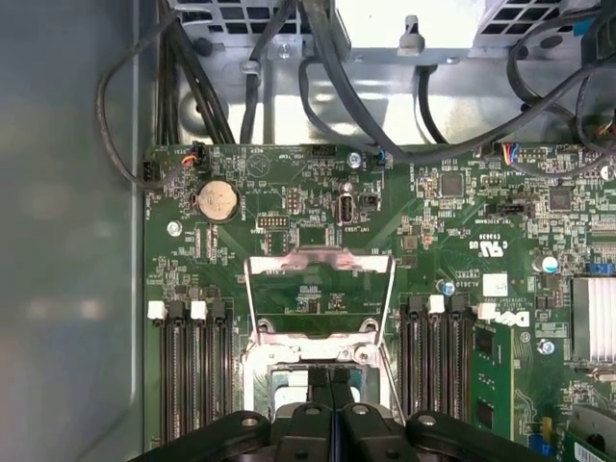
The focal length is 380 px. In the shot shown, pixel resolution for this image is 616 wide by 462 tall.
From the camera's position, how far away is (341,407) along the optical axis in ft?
0.39

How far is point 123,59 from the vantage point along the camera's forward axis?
170 millimetres

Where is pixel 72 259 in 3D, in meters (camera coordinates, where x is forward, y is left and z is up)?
(0.142, 0.088, -0.009)

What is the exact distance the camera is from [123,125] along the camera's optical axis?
183mm

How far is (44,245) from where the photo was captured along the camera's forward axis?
125 millimetres

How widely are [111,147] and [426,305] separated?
162 mm

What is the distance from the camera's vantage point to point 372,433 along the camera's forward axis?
0.10 meters

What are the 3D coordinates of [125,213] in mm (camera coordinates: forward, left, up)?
(186, 88, 11)

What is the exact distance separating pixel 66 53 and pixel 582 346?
26.4cm

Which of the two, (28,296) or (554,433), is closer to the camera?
(28,296)

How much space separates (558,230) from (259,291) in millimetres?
161

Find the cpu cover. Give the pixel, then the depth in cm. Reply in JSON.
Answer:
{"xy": [318, 258], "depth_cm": 15.2}

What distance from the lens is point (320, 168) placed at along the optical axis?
201 mm

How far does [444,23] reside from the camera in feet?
0.40

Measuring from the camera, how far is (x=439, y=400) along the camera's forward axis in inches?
7.69

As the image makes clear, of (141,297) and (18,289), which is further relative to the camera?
(141,297)

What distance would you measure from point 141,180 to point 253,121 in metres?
0.07

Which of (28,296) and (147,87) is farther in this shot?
(147,87)
